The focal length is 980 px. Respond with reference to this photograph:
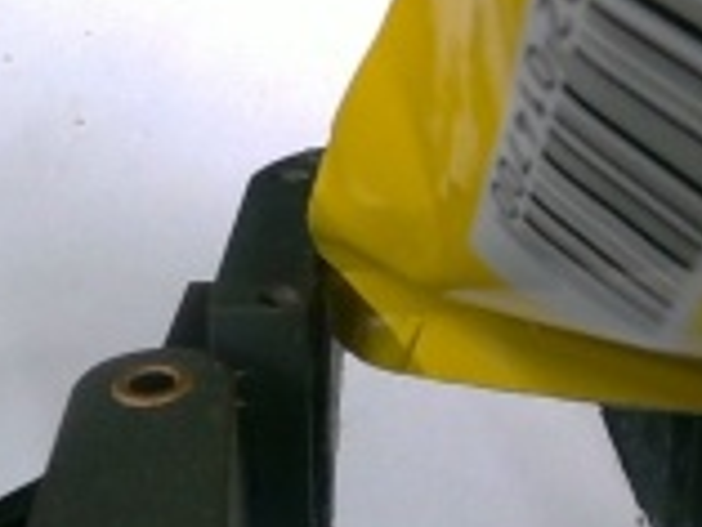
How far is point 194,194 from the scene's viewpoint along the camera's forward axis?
26.0 centimetres

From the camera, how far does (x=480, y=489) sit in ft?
0.663

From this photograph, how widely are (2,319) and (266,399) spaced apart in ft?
0.594

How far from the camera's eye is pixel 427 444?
0.210 metres

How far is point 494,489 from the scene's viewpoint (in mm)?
202

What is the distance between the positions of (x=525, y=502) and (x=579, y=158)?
0.498 ft

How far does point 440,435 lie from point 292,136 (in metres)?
0.098

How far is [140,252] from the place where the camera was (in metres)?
0.251

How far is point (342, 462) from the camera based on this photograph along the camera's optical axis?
211 millimetres

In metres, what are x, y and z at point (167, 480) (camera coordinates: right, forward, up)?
(-0.012, 0.064, -0.014)

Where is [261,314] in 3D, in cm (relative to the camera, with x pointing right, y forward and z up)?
(-0.7, 8.0, -0.4)

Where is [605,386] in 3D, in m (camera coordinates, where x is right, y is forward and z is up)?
(0.020, 0.076, -0.009)

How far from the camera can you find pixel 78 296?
9.64 inches

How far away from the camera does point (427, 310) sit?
83mm

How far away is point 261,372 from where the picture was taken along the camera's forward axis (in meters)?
0.080
